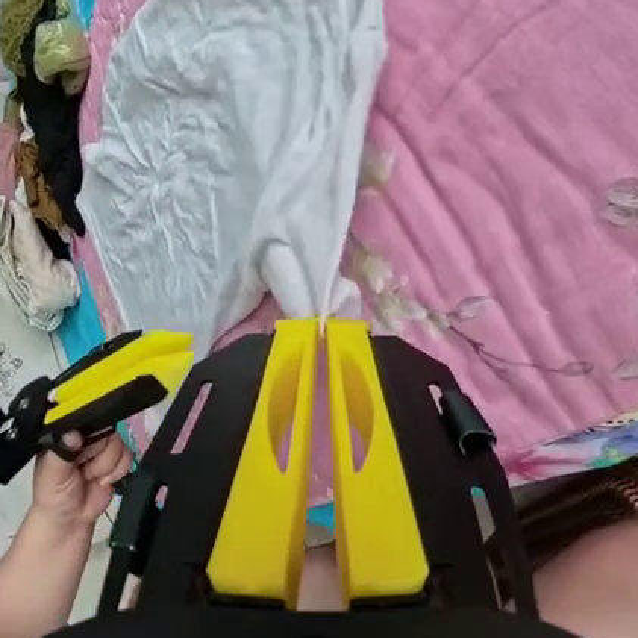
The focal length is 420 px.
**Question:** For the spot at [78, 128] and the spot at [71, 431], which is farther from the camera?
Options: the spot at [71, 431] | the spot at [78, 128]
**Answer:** the spot at [78, 128]

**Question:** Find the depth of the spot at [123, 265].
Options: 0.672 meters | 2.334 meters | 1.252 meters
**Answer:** 0.672 meters

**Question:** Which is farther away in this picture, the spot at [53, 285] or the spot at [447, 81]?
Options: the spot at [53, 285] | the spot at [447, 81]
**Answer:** the spot at [53, 285]

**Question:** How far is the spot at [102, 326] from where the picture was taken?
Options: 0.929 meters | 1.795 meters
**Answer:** 0.929 meters

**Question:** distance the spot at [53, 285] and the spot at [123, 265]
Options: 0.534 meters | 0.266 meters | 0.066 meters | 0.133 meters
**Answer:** 0.534 meters

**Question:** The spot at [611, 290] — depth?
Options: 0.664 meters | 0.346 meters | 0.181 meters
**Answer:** 0.181 meters

